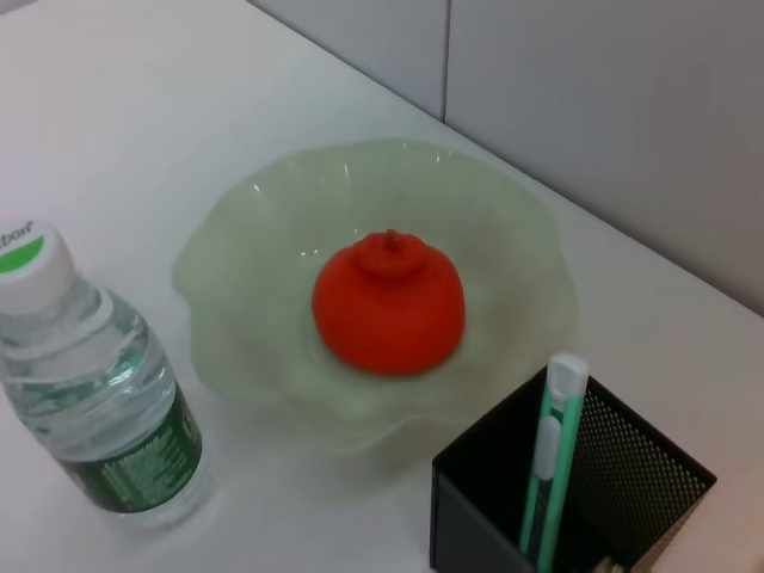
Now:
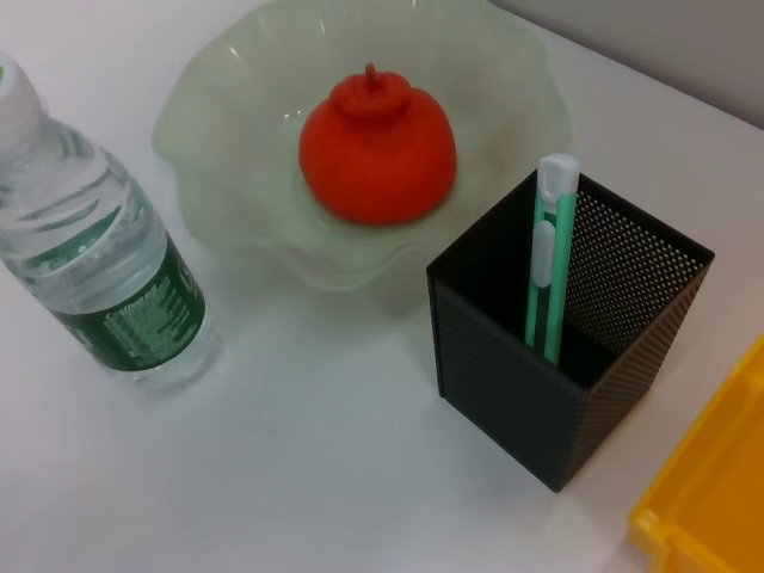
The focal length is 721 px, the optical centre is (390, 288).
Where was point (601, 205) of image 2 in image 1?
[607, 408]
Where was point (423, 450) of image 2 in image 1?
out of view
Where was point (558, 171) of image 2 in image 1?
[567, 373]
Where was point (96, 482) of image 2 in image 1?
out of view
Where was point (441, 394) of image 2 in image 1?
[431, 567]
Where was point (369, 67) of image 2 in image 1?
[390, 231]
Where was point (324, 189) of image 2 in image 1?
[333, 336]
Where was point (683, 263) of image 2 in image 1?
[685, 478]
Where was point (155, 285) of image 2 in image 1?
[158, 436]
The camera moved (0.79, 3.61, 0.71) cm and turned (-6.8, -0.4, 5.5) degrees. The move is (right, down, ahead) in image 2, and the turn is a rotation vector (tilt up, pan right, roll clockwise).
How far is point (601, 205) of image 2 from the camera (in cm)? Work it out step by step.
Same point in image 1: (607, 408)
Lens distortion: small
With the camera's turn undone = (607, 408) rotated by (6.8, 0.4, -5.5) degrees = (616, 300)
Disparity in y = 300 - 205 = 95 px
Pixels from centre = 300 - 288 = 12 px
Depth = (focal length × move down - pixels from centre × move ahead) / disparity = (721 × 3.61 - 12 × 0.71) / 95 = (2602.81 - 8.52) / 95 = 2594.29 / 95 = 27.3 cm
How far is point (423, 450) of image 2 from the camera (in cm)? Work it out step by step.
Same point in image 1: out of view, so can't triangulate
Depth ≈ 33.8 cm
